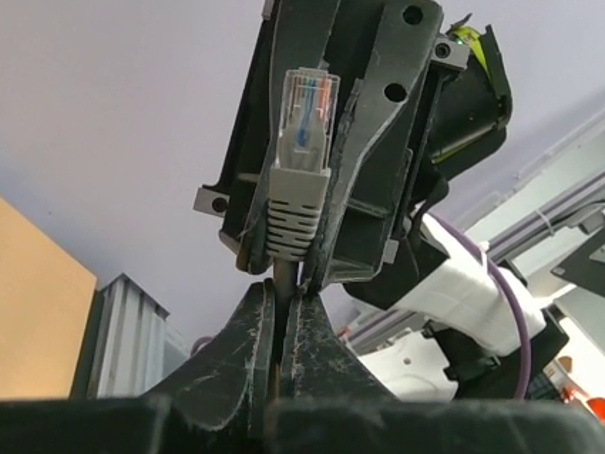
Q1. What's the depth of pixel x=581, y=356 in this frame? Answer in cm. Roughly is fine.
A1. 250 cm

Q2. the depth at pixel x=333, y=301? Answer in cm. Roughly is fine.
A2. 84 cm

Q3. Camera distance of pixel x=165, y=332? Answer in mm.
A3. 769 mm

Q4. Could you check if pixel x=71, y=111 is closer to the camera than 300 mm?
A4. no

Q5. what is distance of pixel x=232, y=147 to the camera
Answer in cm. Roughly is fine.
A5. 22 cm

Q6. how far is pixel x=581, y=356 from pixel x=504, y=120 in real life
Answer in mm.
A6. 2577 mm

